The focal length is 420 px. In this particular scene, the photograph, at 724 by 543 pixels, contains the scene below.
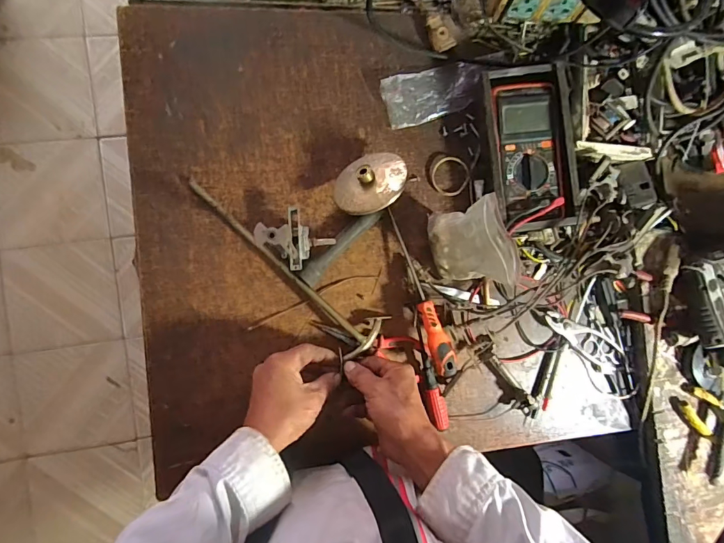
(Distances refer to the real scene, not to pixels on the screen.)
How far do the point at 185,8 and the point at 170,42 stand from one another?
4.9 centimetres

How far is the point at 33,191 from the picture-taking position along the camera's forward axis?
1223 millimetres

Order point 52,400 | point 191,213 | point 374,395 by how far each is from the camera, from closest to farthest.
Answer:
point 374,395 → point 191,213 → point 52,400

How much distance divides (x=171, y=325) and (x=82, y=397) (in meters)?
0.971

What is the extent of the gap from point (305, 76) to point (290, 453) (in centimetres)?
46.8

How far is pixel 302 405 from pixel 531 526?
0.238 metres

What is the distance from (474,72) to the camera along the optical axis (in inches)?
21.96

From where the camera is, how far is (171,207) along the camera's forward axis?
1.679 ft

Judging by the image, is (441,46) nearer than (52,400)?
Yes

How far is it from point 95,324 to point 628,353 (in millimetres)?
1337

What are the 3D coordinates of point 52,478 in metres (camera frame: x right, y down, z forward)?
(-0.875, 0.588, 1.239)

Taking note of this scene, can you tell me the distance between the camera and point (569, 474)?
1174 millimetres

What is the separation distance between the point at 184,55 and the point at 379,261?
339mm

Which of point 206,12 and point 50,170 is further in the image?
point 50,170

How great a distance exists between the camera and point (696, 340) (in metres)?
0.541

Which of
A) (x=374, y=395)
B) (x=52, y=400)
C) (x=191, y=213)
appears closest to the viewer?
(x=374, y=395)

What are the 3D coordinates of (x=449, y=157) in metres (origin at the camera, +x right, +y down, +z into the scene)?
(0.117, -0.151, 0.549)

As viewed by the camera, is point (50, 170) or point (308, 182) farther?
point (50, 170)

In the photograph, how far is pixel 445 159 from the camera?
1.804 feet

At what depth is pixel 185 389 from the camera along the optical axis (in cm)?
51.6

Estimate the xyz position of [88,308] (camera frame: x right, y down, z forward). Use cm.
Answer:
(-78.7, 10.5, 125.6)

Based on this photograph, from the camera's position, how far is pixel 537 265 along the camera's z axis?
576mm

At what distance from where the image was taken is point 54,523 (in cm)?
125.6
